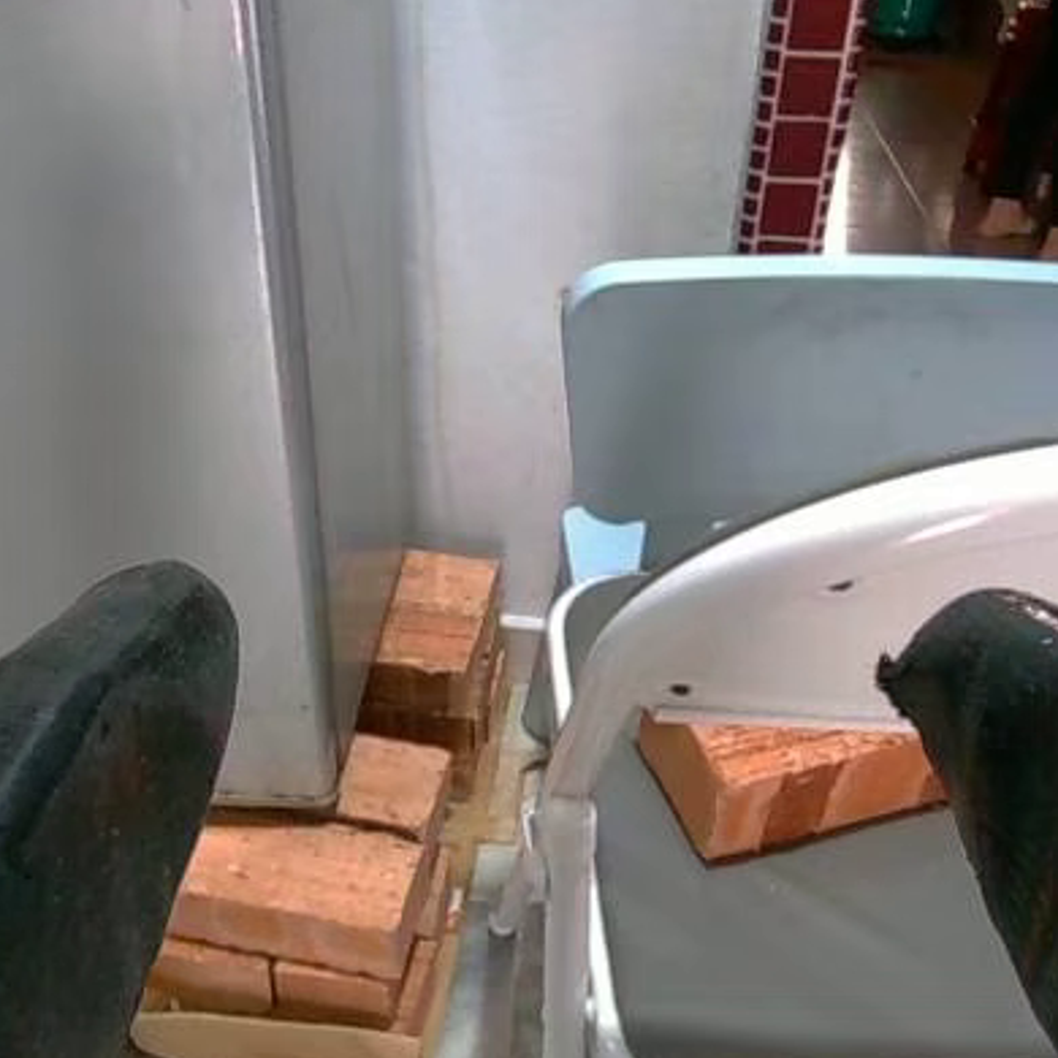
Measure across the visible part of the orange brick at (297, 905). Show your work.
Actual span ≈ 9.6 cm
Edges: (287, 959), (312, 826)
Apparent span = √((312 − 287)² + (959 − 826)²) = 135 px
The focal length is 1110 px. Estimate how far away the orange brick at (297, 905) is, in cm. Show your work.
Depth = focal length × actual span / apparent span = 1110 × 9.6 / 135 = 78.9 cm
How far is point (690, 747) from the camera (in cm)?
55.7
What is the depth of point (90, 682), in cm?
7.5
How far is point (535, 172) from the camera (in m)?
0.975
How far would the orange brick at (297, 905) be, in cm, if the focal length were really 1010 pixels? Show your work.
Depth = focal length × actual span / apparent span = 1010 × 9.6 / 135 = 71.8 cm
